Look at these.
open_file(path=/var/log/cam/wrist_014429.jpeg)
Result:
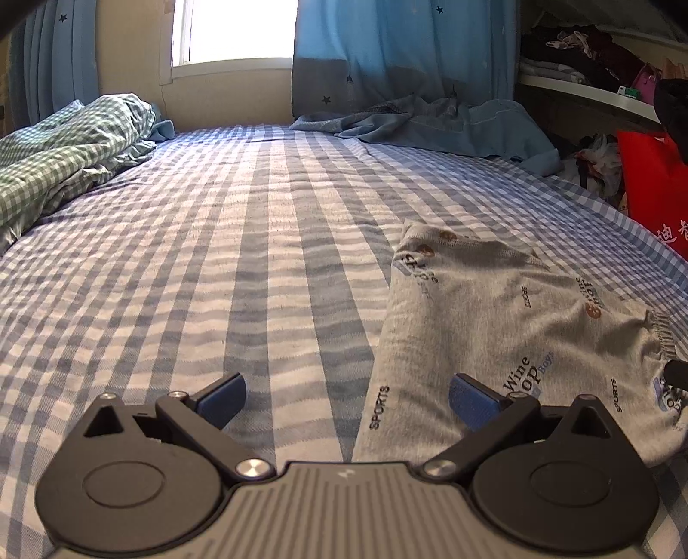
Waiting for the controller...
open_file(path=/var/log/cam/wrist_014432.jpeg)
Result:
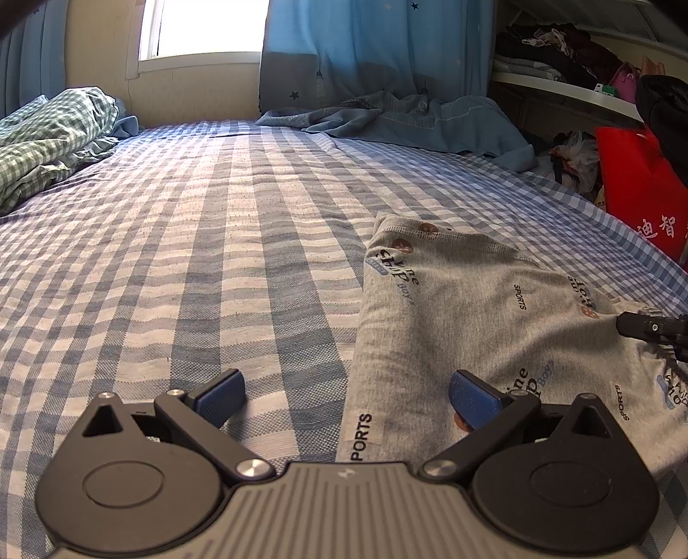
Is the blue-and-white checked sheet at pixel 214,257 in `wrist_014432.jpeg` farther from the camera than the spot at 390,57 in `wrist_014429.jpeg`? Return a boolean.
false
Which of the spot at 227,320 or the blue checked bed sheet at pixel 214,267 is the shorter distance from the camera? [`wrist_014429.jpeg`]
the spot at 227,320
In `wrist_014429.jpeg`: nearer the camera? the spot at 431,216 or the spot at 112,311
the spot at 112,311
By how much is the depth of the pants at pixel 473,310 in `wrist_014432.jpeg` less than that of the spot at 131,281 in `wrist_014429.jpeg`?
60 mm
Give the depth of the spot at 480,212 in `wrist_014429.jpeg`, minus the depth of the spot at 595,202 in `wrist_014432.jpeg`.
-319 mm
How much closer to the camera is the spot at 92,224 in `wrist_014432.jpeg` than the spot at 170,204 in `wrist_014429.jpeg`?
119 mm
